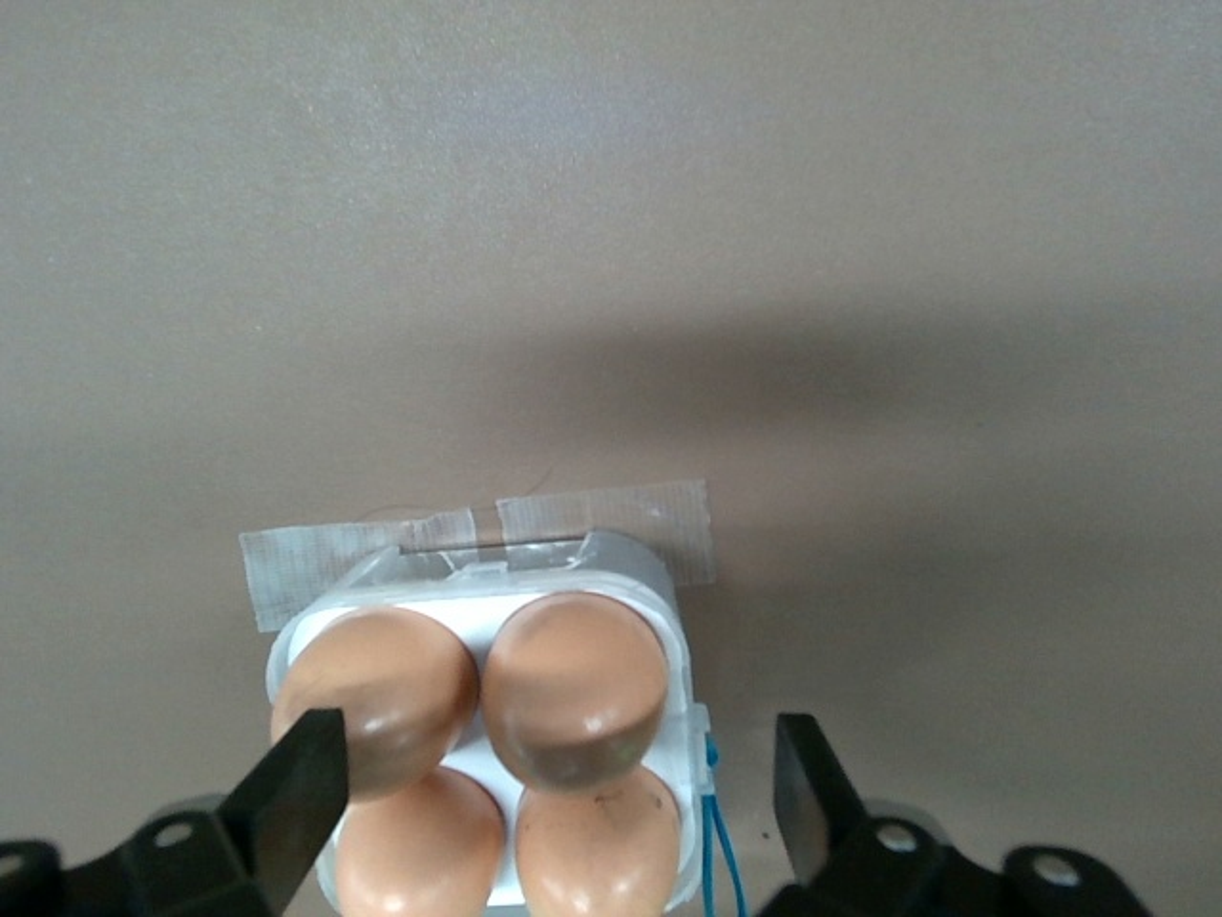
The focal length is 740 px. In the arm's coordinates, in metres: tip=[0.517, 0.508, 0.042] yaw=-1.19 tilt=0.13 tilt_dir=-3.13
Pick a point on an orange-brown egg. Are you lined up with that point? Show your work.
Orange-brown egg: at (579, 688)
Spot straight below the gripper: (567, 730)
Offset right in the picture ≈ 0.003 m
Offset up in the picture ≈ 0.013 m
Picture right, in the arm's axes = (cos(yaw), sin(yaw)) = (cos(-1.19), sin(-1.19)) = (0.372, -0.928)
Picture up, in the arm's axes = (-sin(yaw), cos(yaw)) = (0.928, 0.372)
Move = offset right · picture right + offset up · picture up = 0.003 · (0.372, -0.928) + 0.013 · (0.928, 0.372) = (0.013, 0.002) m
New position = tip + move = (0.517, 0.508) + (0.013, 0.002) = (0.530, 0.510) m
Length of the move = √(0.013² + 0.002²) = 0.013 m
Lined up (within 0.02 m)? 0.013 < 0.02, so yes
